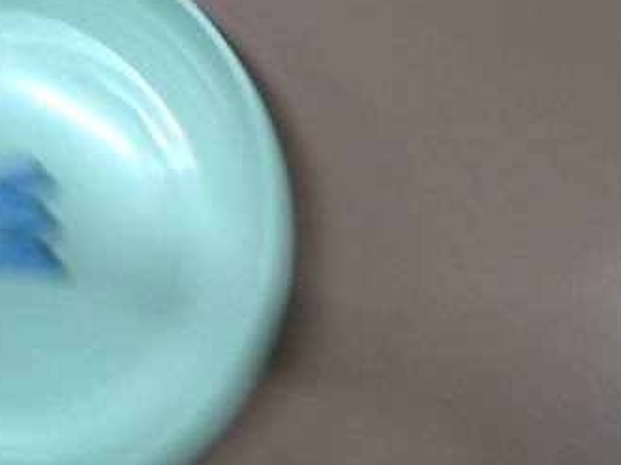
- Depth to the spot at pixel (130, 120), please. Answer in a sentence.
- I'd estimate 266 mm.
- Tell me the distance between the camera and the spot at pixel (47, 143). Tell me briefly.
- 268 mm from the camera.
- distance from camera to the spot at pixel (29, 420)? Tell me briefly.
- Roughly 267 mm.
- Looking at this photo, what's the depth of the spot at pixel (257, 443)? Tell me briefly.
- Close to 270 mm.
- Can you measure the spot at pixel (503, 447) to the spot at pixel (426, 315)? Tell me briefly.
- 59 mm
- What distance is the spot at pixel (503, 447) from the camera at? Tell me briefly.
- 264 mm, roughly.
